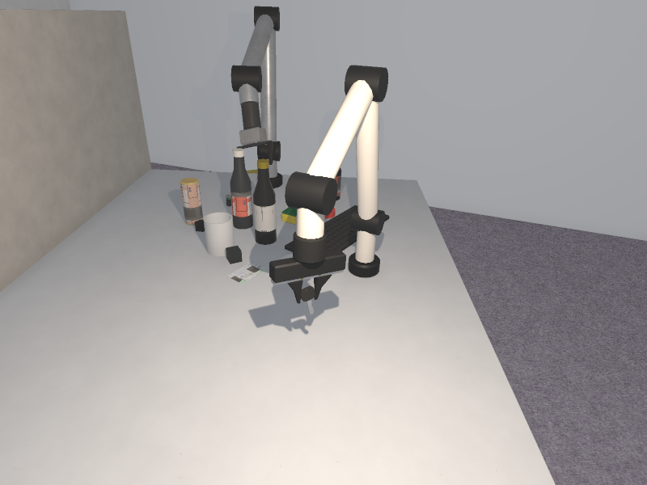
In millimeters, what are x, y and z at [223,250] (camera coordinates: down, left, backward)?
(20, 261, -1113)

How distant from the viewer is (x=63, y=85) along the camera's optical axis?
44.88 inches

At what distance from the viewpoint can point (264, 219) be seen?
114.4 centimetres

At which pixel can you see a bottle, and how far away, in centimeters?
[264, 206], 112.7 centimeters

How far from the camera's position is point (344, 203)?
4.781ft

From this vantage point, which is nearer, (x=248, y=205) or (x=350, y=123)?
(x=350, y=123)

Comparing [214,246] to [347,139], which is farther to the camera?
[214,246]

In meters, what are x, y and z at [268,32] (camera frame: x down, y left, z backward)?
(-0.649, 0.171, -1.315)

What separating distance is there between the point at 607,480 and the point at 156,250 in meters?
1.815

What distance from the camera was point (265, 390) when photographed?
72.9 cm

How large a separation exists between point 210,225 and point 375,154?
461mm

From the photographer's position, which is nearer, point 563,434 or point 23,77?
point 23,77

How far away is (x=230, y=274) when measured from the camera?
3.419ft

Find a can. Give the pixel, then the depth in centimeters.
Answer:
(191,200), 123.1 centimeters

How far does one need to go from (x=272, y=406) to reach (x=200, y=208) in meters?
0.730

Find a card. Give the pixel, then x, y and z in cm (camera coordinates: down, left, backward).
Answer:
[247,272], at (7.5, 18.9, -105.1)

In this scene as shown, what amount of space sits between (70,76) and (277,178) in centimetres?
69.0

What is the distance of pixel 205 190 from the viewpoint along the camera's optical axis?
1.522 meters

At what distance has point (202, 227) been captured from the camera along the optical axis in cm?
123.1

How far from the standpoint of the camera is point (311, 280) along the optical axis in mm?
1033
